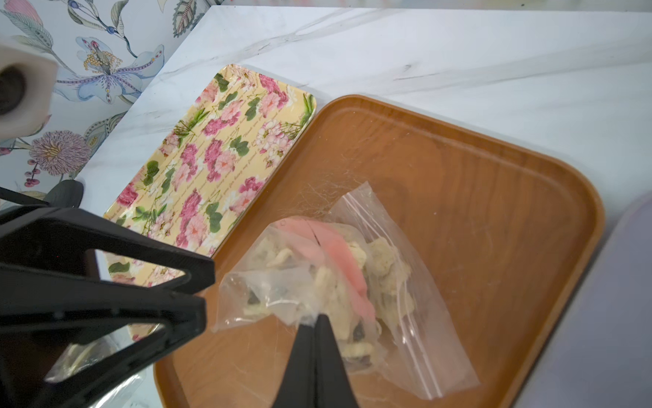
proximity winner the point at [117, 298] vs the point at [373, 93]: The point at [117, 298]
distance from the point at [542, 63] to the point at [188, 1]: 66.0cm
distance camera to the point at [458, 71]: 22.9cm
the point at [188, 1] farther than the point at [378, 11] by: 22.0cm
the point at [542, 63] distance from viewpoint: 20.4cm
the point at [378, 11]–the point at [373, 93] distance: 12.4cm
